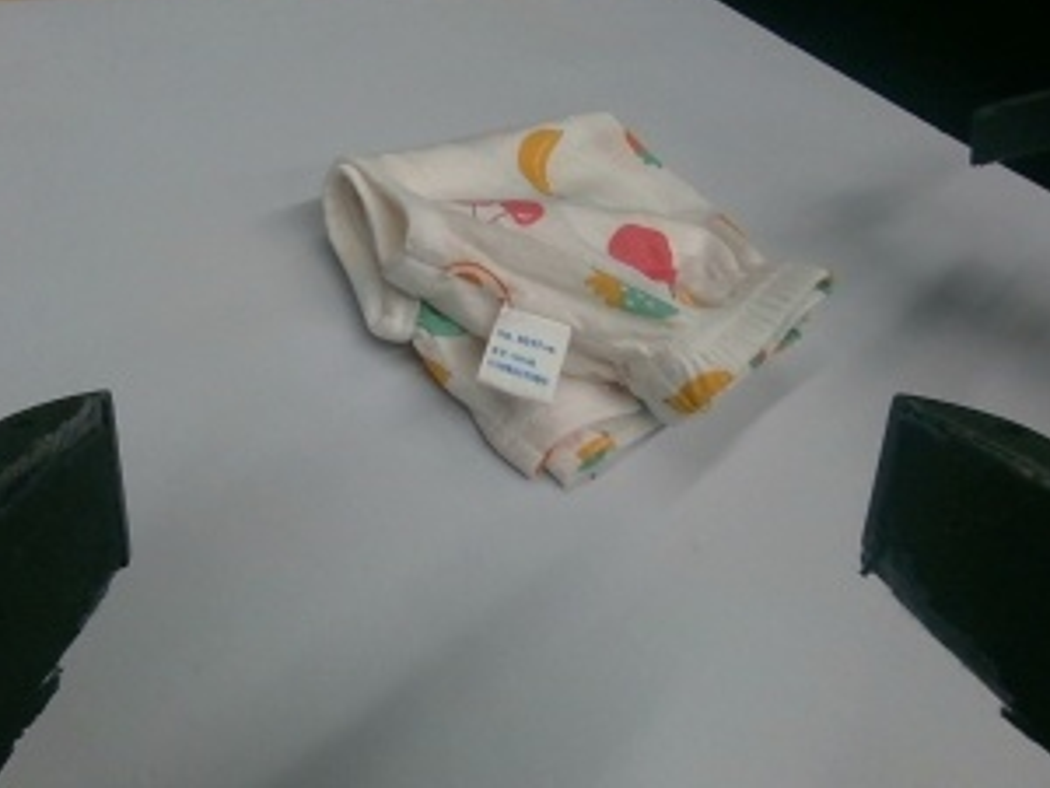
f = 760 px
The small white care label remains still. In the picture, must the cloth located at (537, 218) travel down or up to get to it?
down
Is the small white care label wider than what fits between fingers that open to 0.93 cm? Return a boolean.
True
